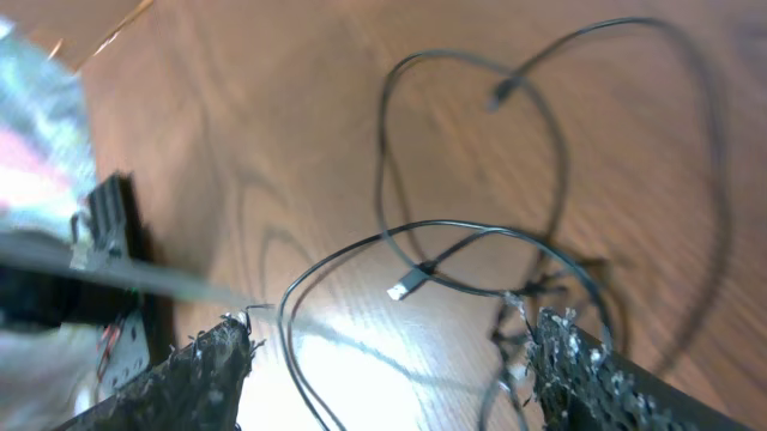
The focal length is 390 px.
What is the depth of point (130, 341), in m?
0.43
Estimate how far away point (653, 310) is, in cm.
28.5
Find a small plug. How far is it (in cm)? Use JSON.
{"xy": [416, 277], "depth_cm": 36.0}
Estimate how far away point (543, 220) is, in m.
0.34
